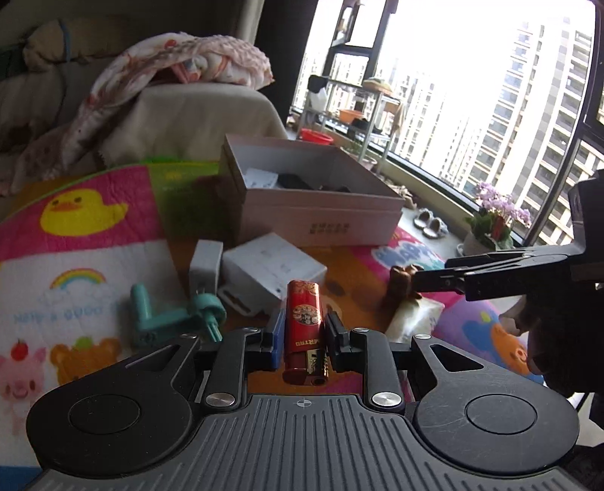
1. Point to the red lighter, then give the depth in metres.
(x=303, y=332), 0.125 metres
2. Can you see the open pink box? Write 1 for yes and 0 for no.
1
